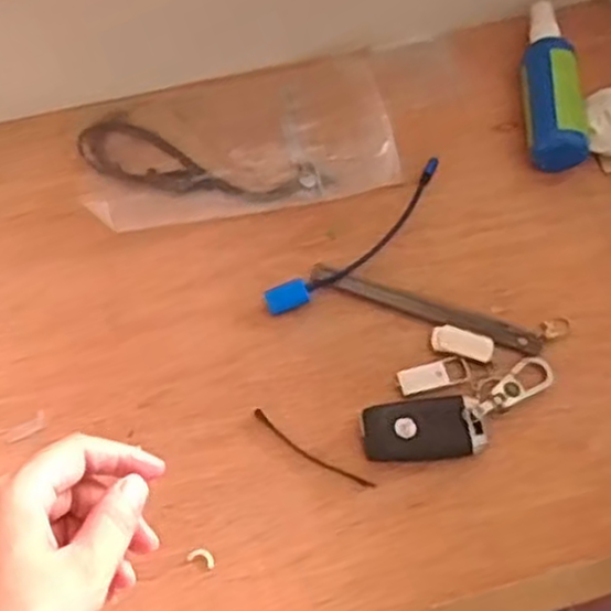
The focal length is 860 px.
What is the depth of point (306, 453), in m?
0.51
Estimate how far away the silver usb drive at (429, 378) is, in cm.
52.4
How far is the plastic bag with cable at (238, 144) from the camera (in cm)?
58.8
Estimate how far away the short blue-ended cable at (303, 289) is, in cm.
56.0
